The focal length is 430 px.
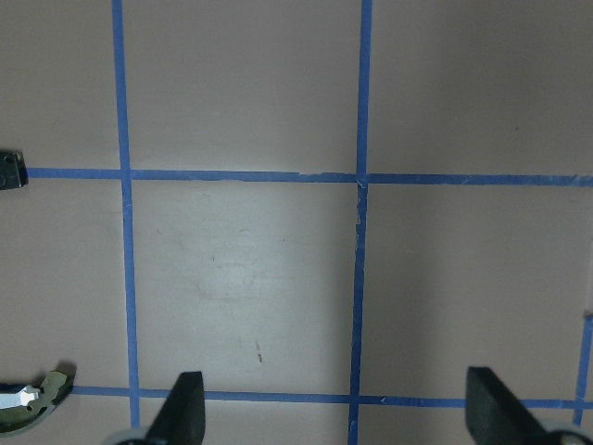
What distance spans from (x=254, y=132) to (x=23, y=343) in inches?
13.56

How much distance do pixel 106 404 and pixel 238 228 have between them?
0.252m

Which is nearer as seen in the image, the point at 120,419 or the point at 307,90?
the point at 307,90

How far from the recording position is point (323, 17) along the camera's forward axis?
41.1 centimetres

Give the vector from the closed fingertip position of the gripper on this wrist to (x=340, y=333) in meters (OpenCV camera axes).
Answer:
(0.032, 0.059, 0.297)

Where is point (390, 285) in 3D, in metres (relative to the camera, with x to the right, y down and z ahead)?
(0.095, 0.063, 0.448)

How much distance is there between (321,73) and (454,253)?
0.225 meters

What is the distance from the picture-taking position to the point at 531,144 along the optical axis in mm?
422

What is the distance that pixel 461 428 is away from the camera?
1.539 feet

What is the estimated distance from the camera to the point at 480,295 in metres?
0.446

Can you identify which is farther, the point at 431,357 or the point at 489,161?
the point at 431,357

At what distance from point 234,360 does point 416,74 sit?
1.144 feet

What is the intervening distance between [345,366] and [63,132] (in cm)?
38.1

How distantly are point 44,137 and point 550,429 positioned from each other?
61.9 cm

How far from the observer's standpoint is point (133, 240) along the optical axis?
1.477 feet

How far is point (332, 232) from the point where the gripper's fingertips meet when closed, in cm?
28.7

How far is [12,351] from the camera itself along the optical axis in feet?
1.554

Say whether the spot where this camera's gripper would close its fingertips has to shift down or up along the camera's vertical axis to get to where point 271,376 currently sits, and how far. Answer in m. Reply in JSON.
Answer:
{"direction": "down", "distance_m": 0.109}

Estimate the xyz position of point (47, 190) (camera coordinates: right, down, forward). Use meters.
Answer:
(-0.261, -0.035, 0.445)

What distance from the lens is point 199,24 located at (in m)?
0.416

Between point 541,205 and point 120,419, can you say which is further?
point 120,419

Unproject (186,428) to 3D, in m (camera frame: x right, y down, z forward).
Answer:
(-0.032, 0.059, 0.123)

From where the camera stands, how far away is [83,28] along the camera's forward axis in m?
0.420

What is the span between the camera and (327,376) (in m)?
0.466

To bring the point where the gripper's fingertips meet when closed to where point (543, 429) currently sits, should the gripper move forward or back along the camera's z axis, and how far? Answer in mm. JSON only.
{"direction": "back", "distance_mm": 49}
